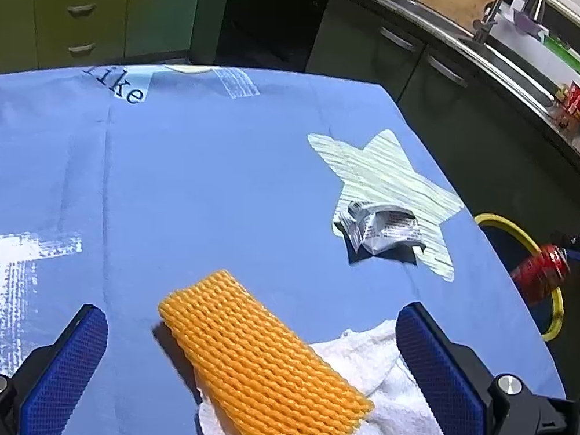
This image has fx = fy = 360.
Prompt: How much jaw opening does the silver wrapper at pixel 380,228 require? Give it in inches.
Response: 1.8 in.

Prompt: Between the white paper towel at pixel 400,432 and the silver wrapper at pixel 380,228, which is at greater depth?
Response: The silver wrapper.

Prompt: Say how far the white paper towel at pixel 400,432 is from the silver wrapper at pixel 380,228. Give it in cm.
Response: 18.0 cm.

